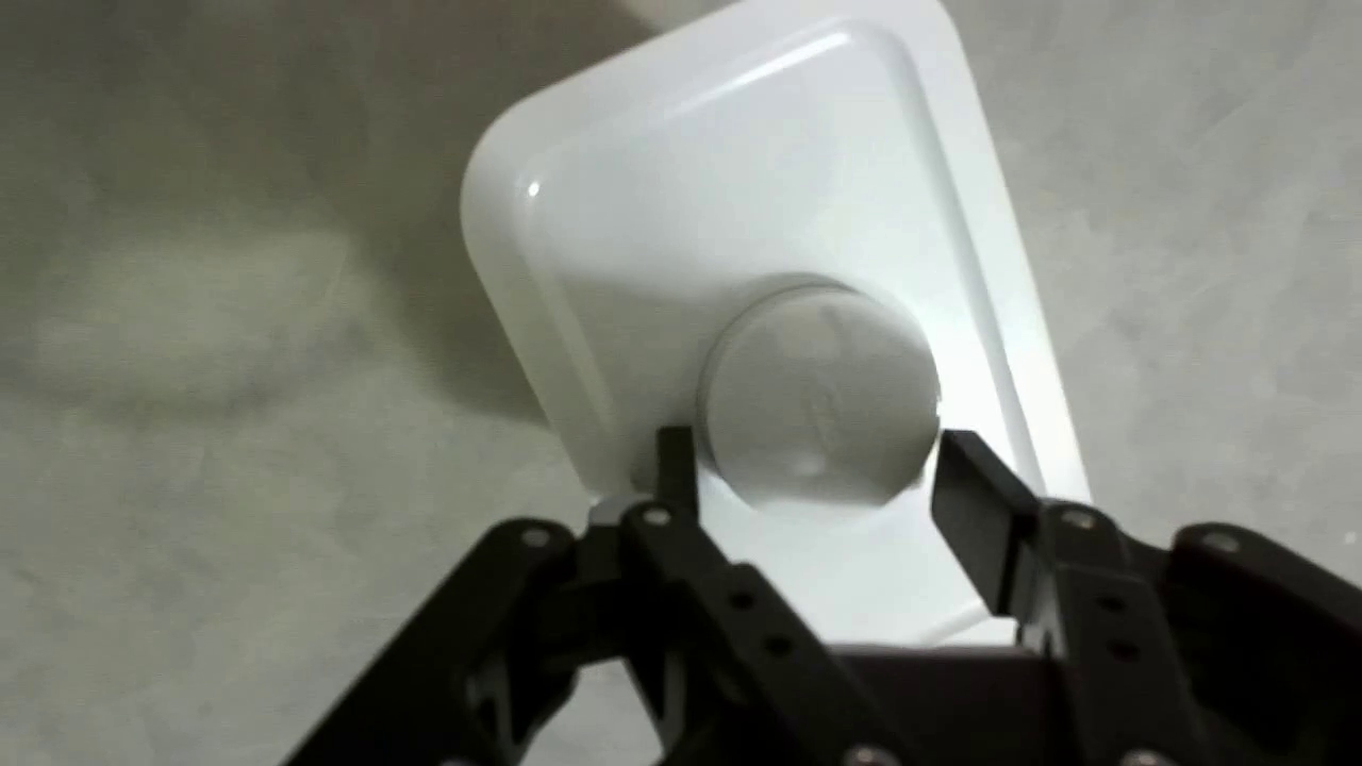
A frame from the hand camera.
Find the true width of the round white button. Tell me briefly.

Something like 49 mm.

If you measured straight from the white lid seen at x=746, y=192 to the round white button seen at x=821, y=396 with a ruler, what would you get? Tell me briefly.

Around 44 mm, point to point.

